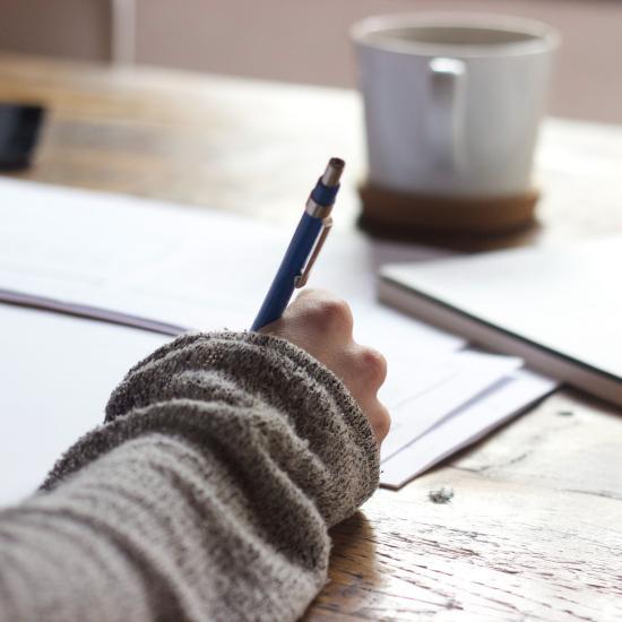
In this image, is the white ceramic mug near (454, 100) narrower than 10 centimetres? Yes
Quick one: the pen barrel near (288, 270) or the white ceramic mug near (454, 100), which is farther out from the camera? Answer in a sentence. Measured from the camera, the farther of the white ceramic mug near (454, 100) and the pen barrel near (288, 270) is the white ceramic mug.
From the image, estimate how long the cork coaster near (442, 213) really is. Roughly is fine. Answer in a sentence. The longest visible dimension of the cork coaster near (442, 213) is 8 centimetres.
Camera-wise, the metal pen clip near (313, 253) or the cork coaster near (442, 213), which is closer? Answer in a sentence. The nearer to the camera, of the metal pen clip near (313, 253) and the cork coaster near (442, 213), is the metal pen clip.
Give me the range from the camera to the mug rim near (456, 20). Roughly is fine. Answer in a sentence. Seen from the camera, the mug rim near (456, 20) lies at a depth of 84 centimetres.
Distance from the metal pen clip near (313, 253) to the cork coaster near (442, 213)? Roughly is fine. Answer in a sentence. The actual distance between the cork coaster near (442, 213) and the metal pen clip near (313, 253) is close to 24 centimetres.
